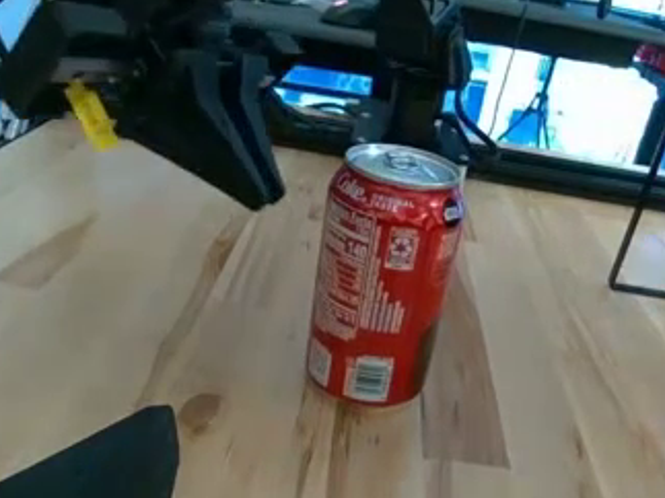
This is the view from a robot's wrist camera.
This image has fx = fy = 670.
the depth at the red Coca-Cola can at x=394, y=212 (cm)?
about 29.4 centimetres
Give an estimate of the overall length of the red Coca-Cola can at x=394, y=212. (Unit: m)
about 0.128 metres
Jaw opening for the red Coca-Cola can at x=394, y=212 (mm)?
about 61 millimetres
